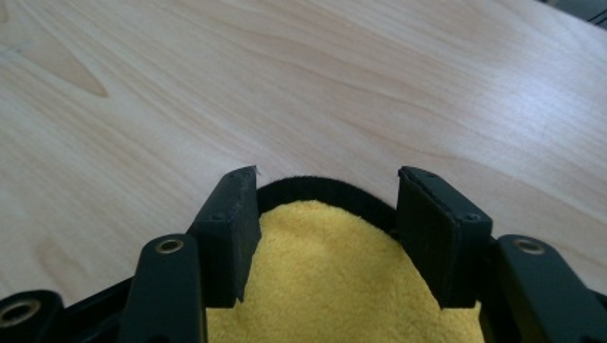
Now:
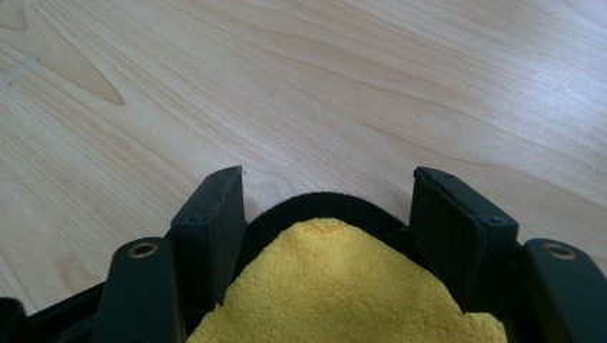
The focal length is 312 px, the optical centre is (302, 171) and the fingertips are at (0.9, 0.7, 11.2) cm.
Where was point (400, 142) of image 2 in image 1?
[372, 136]
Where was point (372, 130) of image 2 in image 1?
[347, 125]
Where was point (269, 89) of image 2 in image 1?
[250, 85]
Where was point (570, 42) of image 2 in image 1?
[524, 51]
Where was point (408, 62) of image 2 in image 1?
[381, 64]
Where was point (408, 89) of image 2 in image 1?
[381, 88]
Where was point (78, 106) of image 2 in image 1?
[59, 96]
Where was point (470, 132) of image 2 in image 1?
[436, 128]
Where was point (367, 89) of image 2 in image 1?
[342, 87]
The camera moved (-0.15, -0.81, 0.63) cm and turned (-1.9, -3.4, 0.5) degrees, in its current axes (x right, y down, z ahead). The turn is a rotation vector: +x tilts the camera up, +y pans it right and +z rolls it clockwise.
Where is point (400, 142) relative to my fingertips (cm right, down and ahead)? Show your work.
Same point in image 1: (372, 136)
Lens distortion: small
With the camera's turn undone = (372, 136) rotated by (1.9, 3.4, -0.5) degrees = (392, 124)
Shift in y = 124 - 142 = -18 px
Pixels from centre = 124 - 171 = -47 px
Depth = (focal length × move down - pixels from centre × move ahead) / shift = (312 × (-0.81) - (-47) × 0.63) / (-18) = (-252.72 - (-29.61)) / (-18) = -223.11 / (-18) = 12.4 cm
Right of the camera = (x - centre x) × depth / focal length = (400 - 302) × 12.4 / 312 = 3.9 cm
Down from the camera = (y - centre y) × depth / focal length = (142 - 171) × 12.4 / 312 = -1.2 cm
Offset = (right, down, depth) - fingertips = (3.9, -1.2, 12.4) - (0.9, 0.7, 11.2) = (3.0, -1.9, 1.2) cm
Between the fingers? no
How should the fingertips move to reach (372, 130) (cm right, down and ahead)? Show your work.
Same point in image 1: (347, 125)
Lens distortion: small
With the camera's turn undone = (347, 125) rotated by (1.9, 3.4, -0.5) degrees = (366, 113)
Shift in y = 113 - 130 = -17 px
Pixels from centre = 113 - 171 = -58 px
Depth = (focal length × move down - pixels from centre × move ahead) / shift = (312 × (-0.81) - (-58) × 0.63) / (-17) = (-252.72 - (-36.54)) / (-17) = -216.18 / (-17) = 12.7 cm
Right of the camera = (x - centre x) × depth / focal length = (372 - 302) × 12.7 / 312 = 2.8 cm
Down from the camera = (y - centre y) × depth / focal length = (130 - 171) × 12.7 / 312 = -1.7 cm
Offset = (right, down, depth) - fingertips = (2.8, -1.7, 12.7) - (0.9, 0.7, 11.2) = (1.9, -2.4, 1.5) cm
Between the fingers? no
